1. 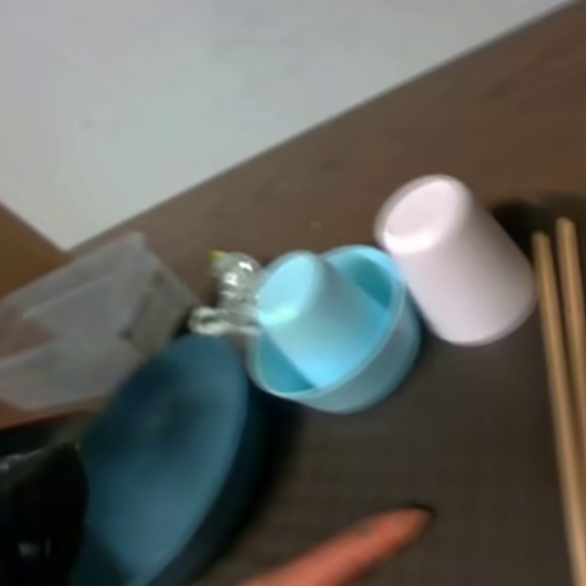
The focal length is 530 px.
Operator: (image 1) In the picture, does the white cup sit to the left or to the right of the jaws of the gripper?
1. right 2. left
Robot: 1. right
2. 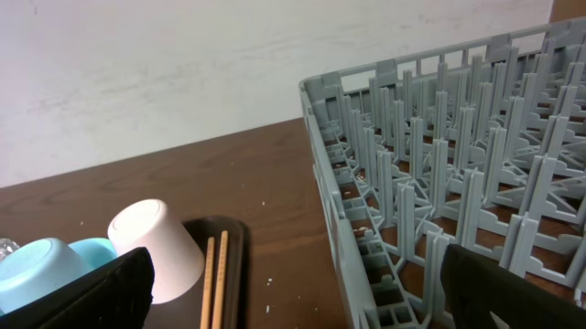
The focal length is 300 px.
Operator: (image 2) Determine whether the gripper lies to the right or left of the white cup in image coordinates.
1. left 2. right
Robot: 2. right
